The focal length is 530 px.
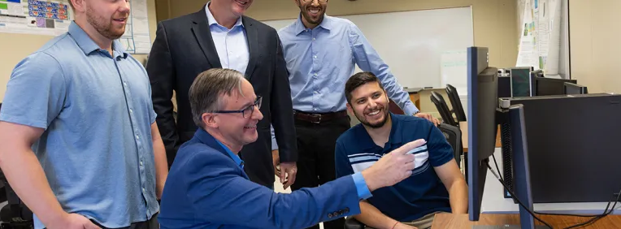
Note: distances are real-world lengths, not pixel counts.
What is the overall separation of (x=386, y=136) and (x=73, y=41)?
127cm

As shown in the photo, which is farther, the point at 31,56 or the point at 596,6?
the point at 596,6

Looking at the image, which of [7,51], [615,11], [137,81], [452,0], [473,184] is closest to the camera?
[473,184]

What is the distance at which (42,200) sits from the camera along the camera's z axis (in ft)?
4.55

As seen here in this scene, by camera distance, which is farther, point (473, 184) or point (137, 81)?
point (137, 81)

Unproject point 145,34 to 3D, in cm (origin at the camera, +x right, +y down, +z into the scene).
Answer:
(-205, -100, 662)

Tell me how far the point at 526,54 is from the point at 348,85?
12.3 ft

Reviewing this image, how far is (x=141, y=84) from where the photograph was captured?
5.71 ft

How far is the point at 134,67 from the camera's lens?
176cm

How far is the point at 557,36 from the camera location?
13.9ft

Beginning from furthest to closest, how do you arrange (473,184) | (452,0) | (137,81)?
1. (452,0)
2. (137,81)
3. (473,184)

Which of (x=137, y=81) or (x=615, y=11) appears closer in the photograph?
(x=137, y=81)

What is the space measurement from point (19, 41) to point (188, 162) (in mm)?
4300

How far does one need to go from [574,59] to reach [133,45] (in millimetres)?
4791

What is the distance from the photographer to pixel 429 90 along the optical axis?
7617 millimetres

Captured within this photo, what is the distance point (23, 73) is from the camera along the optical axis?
1396mm

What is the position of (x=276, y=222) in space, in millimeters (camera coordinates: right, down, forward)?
(-81, 259, 1271)

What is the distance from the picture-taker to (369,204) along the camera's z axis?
84.6 inches

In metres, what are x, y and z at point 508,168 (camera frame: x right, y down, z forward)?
(0.54, 0.15, 1.45)

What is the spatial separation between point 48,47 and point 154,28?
5.62m

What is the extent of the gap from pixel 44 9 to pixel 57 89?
413 centimetres

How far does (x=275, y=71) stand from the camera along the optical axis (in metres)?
2.29

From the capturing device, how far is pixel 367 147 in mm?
2225
